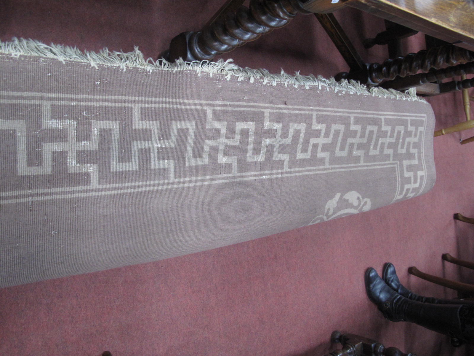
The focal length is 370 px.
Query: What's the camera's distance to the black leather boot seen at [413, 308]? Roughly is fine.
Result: 1.34 m
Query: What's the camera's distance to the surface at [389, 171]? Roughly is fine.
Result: 1.06 m
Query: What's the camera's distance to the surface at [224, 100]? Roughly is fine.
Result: 0.78 m
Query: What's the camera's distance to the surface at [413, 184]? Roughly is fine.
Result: 1.13 m
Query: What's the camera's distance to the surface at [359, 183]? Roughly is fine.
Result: 0.99 m
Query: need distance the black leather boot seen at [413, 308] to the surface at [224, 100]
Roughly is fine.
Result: 1.07 m
